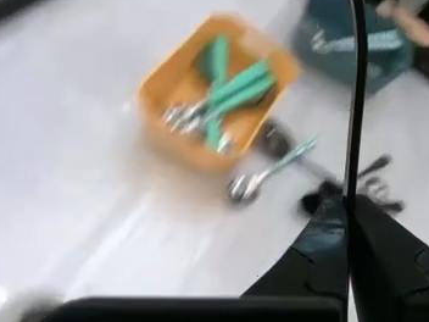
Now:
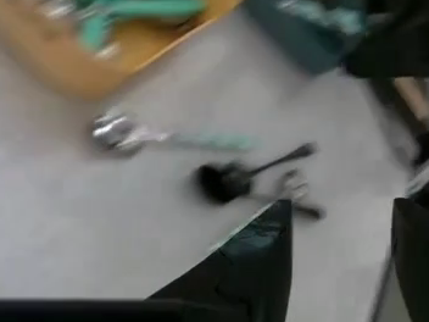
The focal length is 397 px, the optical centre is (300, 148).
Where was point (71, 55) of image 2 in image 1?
[208, 155]
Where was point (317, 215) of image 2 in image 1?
[398, 207]
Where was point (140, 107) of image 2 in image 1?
[253, 167]
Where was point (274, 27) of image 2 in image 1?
[330, 68]
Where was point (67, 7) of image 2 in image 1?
[195, 121]
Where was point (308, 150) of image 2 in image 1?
[385, 160]
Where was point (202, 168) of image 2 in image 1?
[304, 198]
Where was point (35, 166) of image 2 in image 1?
[205, 224]
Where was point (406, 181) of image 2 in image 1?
out of view
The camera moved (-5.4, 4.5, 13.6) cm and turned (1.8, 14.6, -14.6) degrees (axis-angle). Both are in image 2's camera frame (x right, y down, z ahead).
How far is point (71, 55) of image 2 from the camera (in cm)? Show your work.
Match in image 1: (208, 155)
Lens distortion: small
Without the rotation = (208, 155) rotated by (-1.8, -14.6, 14.6) degrees = (93, 129)
Disparity in y = 129 - 55 = 74 px
Pixels from centre = 129 - 148 = -19 px
Depth = (focal length * move down - pixels from centre * move ahead) / disparity = (397 * 4.5 - (-19) * 13.6) / 74 = (1786.5 - (-258.4)) / 74 = 2044.9 / 74 = 27.6 cm
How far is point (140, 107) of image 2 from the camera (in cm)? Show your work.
Match in image 1: (253, 167)
Lens distortion: small
Without the rotation = (253, 167) rotated by (-1.8, -14.6, 14.6) degrees = (141, 154)
Disparity in y = 154 - 107 = 47 px
Pixels from centre = 154 - 148 = 6 px
Depth = (focal length * move down - pixels from centre * move ahead) / disparity = (397 * 4.5 - 6 * 13.6) / 47 = (1786.5 - 81.6) / 47 = 1704.9 / 47 = 36.3 cm
